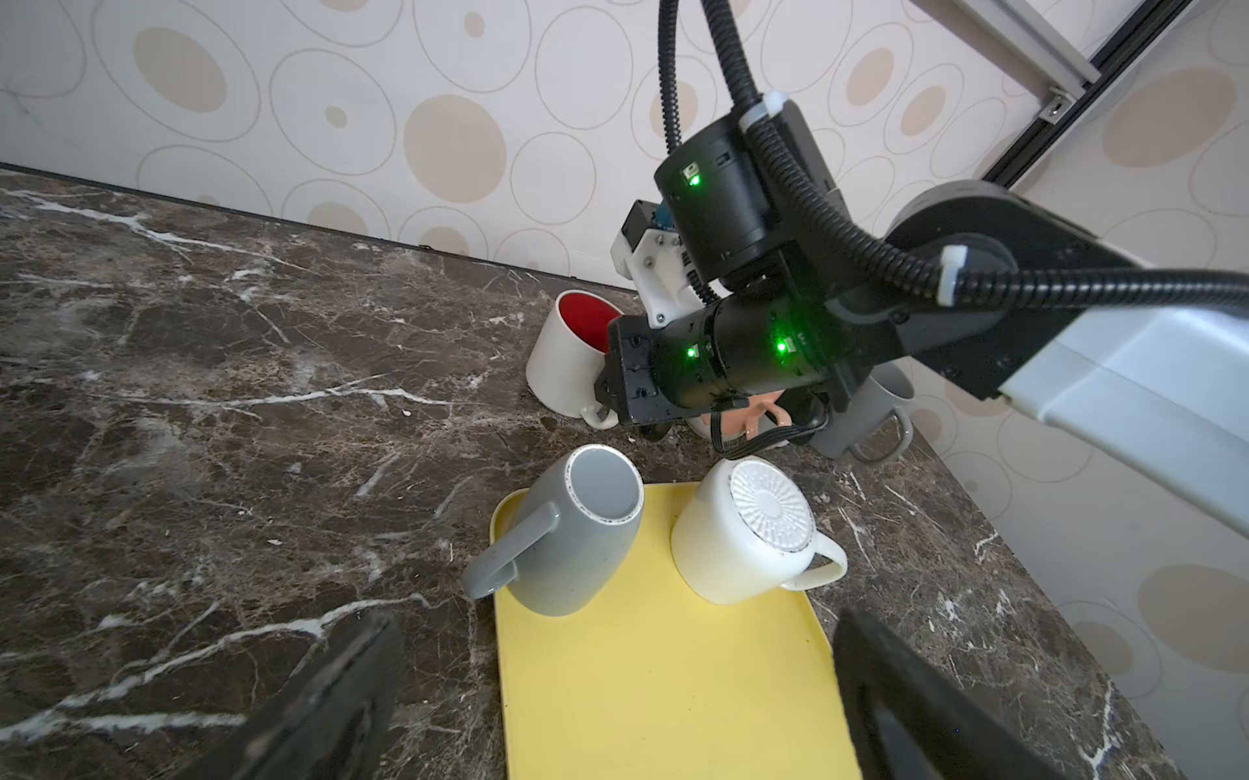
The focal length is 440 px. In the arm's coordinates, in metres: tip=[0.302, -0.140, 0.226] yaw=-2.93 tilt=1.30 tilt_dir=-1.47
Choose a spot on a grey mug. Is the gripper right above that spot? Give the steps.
Grey mug: at (557, 556)
Spot straight below the gripper: below the picture
Offset right in the picture ≈ 0.023 m
Offset up in the picture ≈ 0.092 m
Picture right, in the arm's axes = (cos(yaw), sin(yaw)) = (cos(-2.93), sin(-2.93)) = (-0.978, -0.210)
Picture up, in the arm's axes = (-sin(yaw), cos(yaw)) = (0.210, -0.978)
Move = offset right × picture right + offset up × picture up = 0.023 × (-0.978, -0.210) + 0.092 × (0.210, -0.978) = (-0.003, -0.095) m
Target = tip + move = (0.302, -0.140) + (-0.003, -0.095) = (0.299, -0.235) m
Distance to move = √((-0.003)² + (-0.095)²) = 0.095 m
Lined up (within 0.02 m)? 0.095 ≥ 0.02, so no
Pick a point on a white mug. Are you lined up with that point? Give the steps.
White mug: at (748, 540)
Spot straight below the gripper: below the picture
Offset right in the picture ≈ 0.151 m
Offset up in the picture ≈ 0.118 m
Picture right, in the arm's axes = (cos(yaw), sin(yaw)) = (cos(-2.93), sin(-2.93)) = (-0.978, -0.210)
Picture up, in the arm's axes = (-sin(yaw), cos(yaw)) = (0.210, -0.978)
Move = offset right × picture right + offset up × picture up = 0.151 × (-0.978, -0.210) + 0.118 × (0.210, -0.978) = (-0.123, -0.147) m
Target = tip + move = (0.302, -0.140) + (-0.123, -0.147) = (0.179, -0.287) m
Distance to move = √((-0.123)² + (-0.147)²) = 0.192 m
Lined up (within 0.02 m)? 0.192 ≥ 0.02, so no
